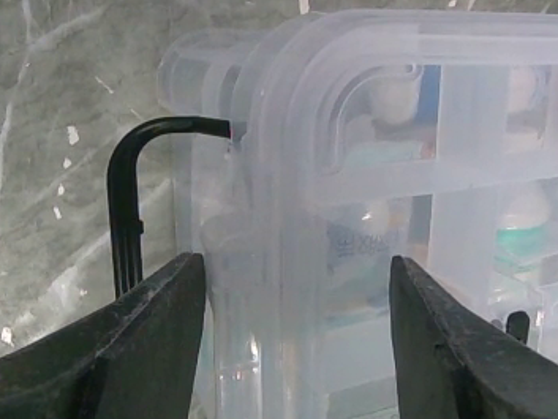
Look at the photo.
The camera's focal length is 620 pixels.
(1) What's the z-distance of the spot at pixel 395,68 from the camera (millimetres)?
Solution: 134
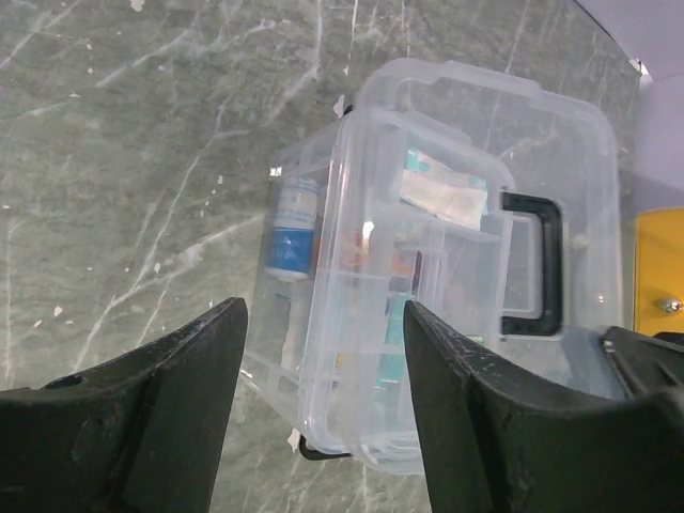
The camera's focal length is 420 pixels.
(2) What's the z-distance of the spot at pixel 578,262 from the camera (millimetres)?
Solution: 254
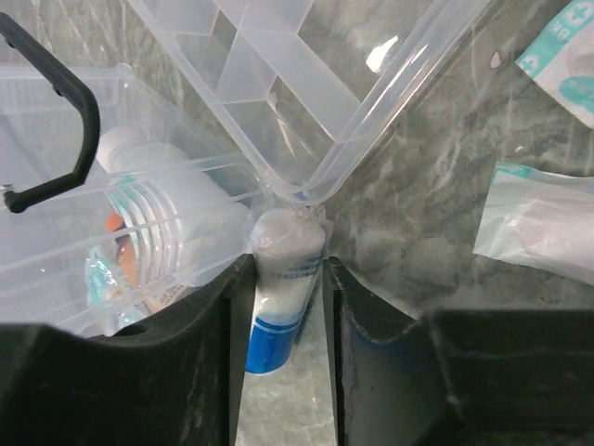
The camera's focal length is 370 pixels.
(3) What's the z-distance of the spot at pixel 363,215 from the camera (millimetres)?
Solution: 141
